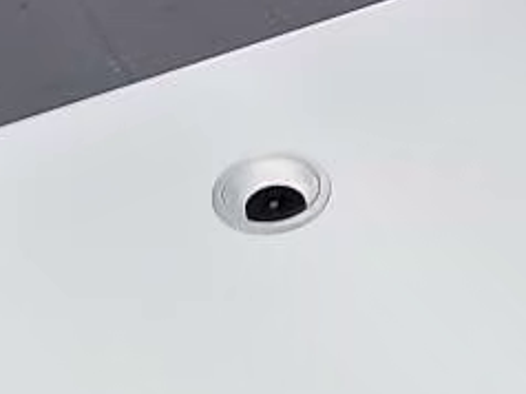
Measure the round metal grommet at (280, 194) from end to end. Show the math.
Actual span ≈ 6.4 cm
Edges: (213, 194), (328, 194)
Span in pixels = 328 − 213 = 115 px
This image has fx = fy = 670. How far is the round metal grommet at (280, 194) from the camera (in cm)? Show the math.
Distance = focal length × actual span / span in pixels = 670 × 6.4 / 115 = 37.3 cm
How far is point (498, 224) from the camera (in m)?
0.333
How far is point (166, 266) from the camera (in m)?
0.325
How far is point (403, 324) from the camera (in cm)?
28.6
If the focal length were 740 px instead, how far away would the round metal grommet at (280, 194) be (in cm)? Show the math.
Distance = focal length × actual span / span in pixels = 740 × 6.4 / 115 = 41.2 cm
